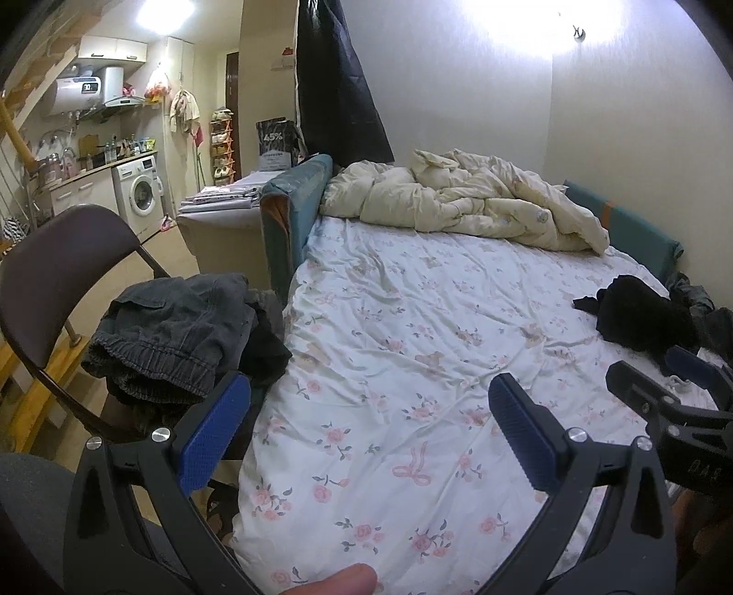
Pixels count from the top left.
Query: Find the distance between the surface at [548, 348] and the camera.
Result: The surface at [548, 348] sits about 45.6 cm away.
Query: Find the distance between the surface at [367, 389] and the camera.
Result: The surface at [367, 389] sits about 38.4 cm away.
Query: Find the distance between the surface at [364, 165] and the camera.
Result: The surface at [364, 165] sits about 116.1 cm away.
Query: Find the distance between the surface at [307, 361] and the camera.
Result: The surface at [307, 361] sits about 40.7 cm away.
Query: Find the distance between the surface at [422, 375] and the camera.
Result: The surface at [422, 375] sits about 41.7 cm away.
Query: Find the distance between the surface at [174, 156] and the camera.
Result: The surface at [174, 156] sits about 214.9 cm away.
